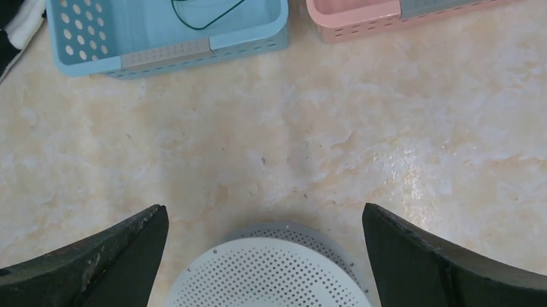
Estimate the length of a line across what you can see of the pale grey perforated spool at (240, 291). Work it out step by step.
True span ≈ 16.6 cm
Edges: (170, 291), (361, 291)
Span in pixels = 361 - 170 = 191 px
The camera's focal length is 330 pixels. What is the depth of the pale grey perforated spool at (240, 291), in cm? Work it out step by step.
Distance from the camera = focal length · true span / span in pixels = 330 · 16.6 / 191 = 28.7 cm
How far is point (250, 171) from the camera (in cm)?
34.6
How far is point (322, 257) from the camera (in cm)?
26.9
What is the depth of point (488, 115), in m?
0.304
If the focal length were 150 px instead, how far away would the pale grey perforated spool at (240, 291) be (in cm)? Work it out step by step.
Distance from the camera = focal length · true span / span in pixels = 150 · 16.6 / 191 = 13.0 cm
